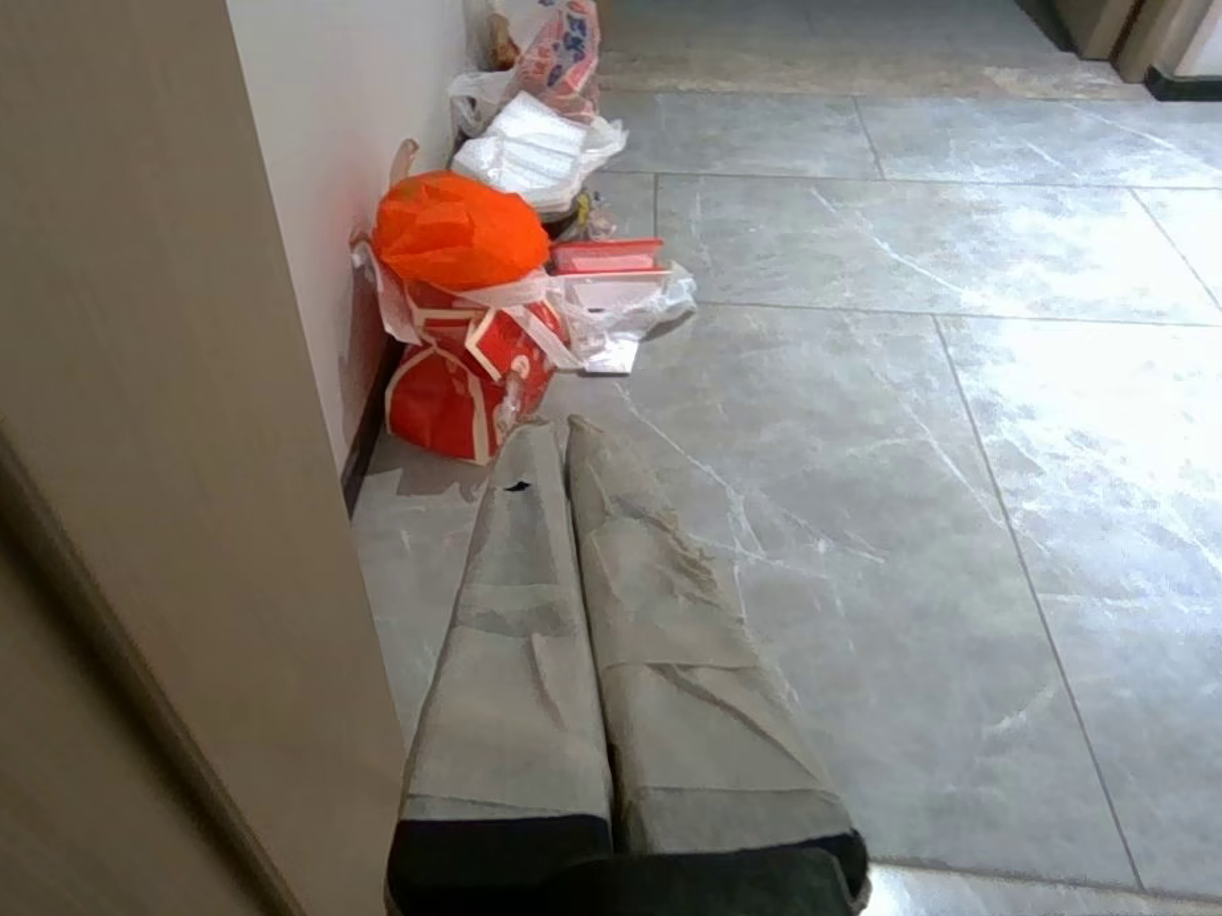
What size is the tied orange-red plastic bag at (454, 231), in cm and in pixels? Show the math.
True span: about 19.4 cm
Opposite edges: (378, 216), (549, 251)
Span in pixels = sqrt((549 - 378)^2 + (251 - 216)^2) = 175 px
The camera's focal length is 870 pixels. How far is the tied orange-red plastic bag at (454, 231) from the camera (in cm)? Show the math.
Depth = focal length * true span / span in pixels = 870 * 19.4 / 175 = 96.4 cm
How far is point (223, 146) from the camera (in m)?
0.299
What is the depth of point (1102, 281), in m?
1.303
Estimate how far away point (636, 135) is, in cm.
169.3
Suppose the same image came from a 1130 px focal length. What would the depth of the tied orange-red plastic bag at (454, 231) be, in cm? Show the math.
Depth = focal length * true span / span in pixels = 1130 * 19.4 / 175 = 125.3 cm
